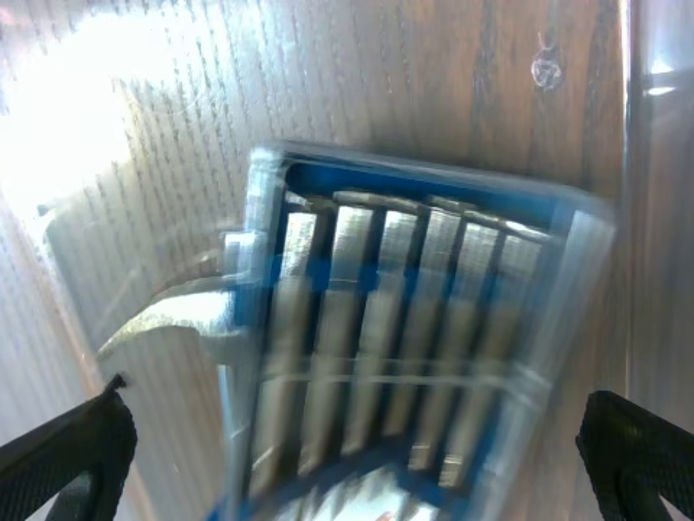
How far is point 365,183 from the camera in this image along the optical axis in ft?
0.380

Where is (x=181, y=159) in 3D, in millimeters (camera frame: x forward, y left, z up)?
(125, 44, 27)

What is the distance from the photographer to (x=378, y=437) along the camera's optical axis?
14.2 cm

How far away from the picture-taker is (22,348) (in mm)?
150

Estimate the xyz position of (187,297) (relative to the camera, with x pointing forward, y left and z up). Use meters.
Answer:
(0.138, 0.047, -0.011)

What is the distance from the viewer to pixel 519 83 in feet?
0.364

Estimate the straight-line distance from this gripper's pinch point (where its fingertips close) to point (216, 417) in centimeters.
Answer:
7.5

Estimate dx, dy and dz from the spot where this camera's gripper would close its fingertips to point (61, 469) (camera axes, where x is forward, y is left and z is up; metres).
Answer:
(-0.018, 0.048, 0.000)

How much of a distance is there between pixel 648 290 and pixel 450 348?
5.7 cm

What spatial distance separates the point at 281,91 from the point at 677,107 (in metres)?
0.097

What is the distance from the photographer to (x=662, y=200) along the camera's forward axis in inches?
4.72

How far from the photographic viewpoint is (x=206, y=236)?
5.19 inches

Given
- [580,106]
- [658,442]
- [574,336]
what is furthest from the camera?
[574,336]

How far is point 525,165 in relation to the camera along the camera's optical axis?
0.117 metres

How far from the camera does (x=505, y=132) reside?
0.378 ft

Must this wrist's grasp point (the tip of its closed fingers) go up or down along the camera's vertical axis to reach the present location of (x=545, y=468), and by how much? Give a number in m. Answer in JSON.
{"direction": "down", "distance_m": 0.032}

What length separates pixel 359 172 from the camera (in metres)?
0.115

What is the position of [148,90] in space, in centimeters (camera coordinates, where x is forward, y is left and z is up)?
(12.0, 5.1, 4.3)

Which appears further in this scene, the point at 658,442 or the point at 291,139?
the point at 291,139

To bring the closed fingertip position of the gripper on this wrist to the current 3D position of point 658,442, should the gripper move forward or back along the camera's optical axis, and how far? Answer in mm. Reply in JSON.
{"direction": "back", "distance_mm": 24}

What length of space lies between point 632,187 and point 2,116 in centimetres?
16.7

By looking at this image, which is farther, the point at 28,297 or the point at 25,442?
the point at 28,297

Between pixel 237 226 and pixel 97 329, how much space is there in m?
0.058

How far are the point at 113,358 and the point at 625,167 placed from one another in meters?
0.157

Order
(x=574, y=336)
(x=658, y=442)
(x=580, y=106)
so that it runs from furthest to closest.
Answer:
(x=574, y=336), (x=580, y=106), (x=658, y=442)

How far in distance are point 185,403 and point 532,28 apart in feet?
0.476
